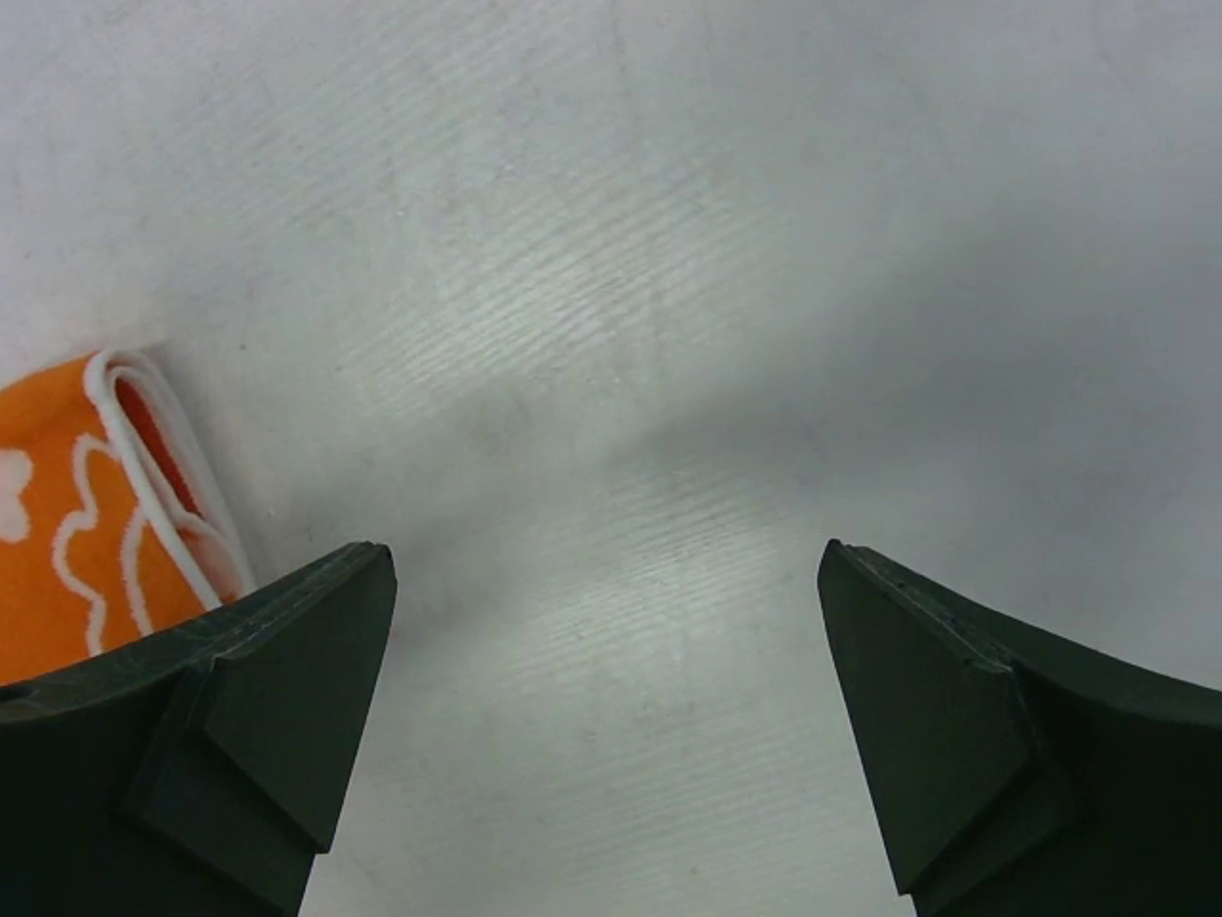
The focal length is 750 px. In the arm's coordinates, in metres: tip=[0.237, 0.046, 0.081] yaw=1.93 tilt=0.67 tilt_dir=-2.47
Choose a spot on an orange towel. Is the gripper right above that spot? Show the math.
Orange towel: pixel (121, 549)
Spot straight below the gripper: (662, 457)
Error right in the picture ≈ -0.187 m
Error up in the picture ≈ -0.040 m
Picture right, in the arm's axes = (cos(yaw), sin(yaw)) = (cos(1.93), sin(1.93)) = (-0.352, 0.936)
Picture up, in the arm's axes = (-sin(yaw), cos(yaw)) = (-0.936, -0.352)
Move = error right × picture right + error up × picture up = -0.187 × (-0.352, 0.936) + (-0.040) × (-0.936, -0.352) = (0.103, -0.161) m
Goal = tip + move = (0.237, 0.046) + (0.103, -0.161) = (0.340, -0.115) m
Length of the move = √(0.103² + (-0.161)²) = 0.191 m
Lined up (within 0.02 m)? 0.191 ≥ 0.02, so no
